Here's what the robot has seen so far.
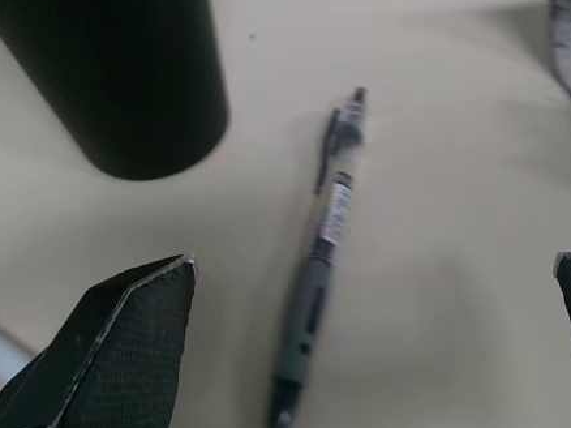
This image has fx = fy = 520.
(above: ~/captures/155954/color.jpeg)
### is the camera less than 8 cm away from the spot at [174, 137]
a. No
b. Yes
a

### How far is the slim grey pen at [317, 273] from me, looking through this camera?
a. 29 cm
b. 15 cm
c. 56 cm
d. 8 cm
b

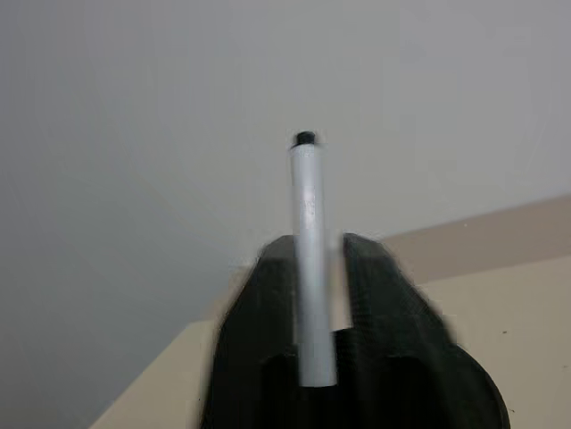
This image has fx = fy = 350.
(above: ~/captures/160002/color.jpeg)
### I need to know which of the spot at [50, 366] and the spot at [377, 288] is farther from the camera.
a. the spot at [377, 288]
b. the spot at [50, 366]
b

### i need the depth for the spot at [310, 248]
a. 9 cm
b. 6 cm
a

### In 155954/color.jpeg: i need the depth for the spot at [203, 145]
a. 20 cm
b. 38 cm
a

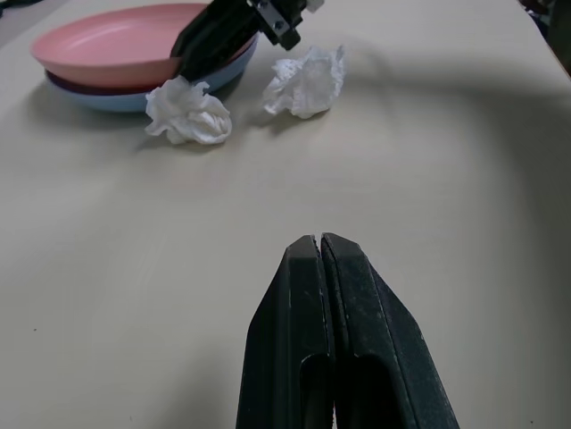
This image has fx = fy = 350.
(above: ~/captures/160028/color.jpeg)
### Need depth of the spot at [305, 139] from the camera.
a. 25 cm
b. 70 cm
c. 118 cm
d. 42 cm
a

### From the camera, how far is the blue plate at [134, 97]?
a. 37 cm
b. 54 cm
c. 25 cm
c

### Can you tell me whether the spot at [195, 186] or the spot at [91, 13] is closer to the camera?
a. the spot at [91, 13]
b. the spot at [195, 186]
b

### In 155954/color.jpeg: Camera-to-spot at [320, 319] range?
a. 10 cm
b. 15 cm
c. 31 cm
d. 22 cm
b

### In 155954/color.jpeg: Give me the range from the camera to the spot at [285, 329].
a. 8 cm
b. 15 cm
b

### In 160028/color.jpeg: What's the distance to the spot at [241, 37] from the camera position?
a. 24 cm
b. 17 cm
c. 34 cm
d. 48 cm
a

